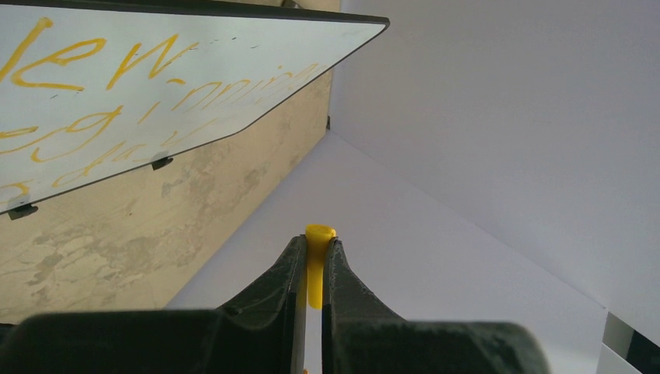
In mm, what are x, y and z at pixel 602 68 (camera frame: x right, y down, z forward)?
(393, -179, 486)

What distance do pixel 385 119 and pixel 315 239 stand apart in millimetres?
761

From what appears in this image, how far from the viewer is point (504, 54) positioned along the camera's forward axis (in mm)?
553

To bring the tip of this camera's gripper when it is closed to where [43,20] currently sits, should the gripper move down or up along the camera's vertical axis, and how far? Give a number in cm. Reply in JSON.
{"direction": "up", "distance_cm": 8.2}

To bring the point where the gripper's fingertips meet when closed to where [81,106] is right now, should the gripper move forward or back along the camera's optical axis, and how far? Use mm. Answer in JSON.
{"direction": "forward", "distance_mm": 37}

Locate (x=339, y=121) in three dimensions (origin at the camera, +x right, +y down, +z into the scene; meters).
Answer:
(0.013, -0.202, 0.985)

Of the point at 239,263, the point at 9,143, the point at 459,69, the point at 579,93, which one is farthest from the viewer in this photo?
the point at 239,263

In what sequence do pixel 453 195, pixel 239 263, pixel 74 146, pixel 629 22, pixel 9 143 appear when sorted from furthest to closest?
pixel 453 195 > pixel 239 263 > pixel 629 22 > pixel 74 146 > pixel 9 143

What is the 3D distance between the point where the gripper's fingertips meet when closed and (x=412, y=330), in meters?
0.117

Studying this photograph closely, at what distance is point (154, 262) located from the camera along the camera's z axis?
62.1 cm

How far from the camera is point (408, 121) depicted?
811mm

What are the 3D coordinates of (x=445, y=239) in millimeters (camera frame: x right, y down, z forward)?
(309, 139, 935)

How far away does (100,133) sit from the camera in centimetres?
23.7

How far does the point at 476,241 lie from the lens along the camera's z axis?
3.090ft

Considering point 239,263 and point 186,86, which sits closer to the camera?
point 186,86

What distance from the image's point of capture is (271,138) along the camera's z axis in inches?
28.58

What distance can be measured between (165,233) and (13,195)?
33.5 centimetres

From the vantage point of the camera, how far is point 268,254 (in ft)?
2.846

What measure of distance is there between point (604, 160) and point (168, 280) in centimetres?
87.8

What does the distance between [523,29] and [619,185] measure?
1.126 ft

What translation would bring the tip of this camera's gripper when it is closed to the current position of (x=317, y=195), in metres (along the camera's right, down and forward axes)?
(-0.042, -0.007, 0.806)

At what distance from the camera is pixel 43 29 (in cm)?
11.7

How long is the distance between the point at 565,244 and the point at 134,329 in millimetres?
960

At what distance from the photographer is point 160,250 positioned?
61.4 centimetres

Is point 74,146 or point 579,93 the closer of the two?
point 74,146

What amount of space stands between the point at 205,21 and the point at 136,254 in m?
0.512

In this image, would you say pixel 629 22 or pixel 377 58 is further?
pixel 377 58
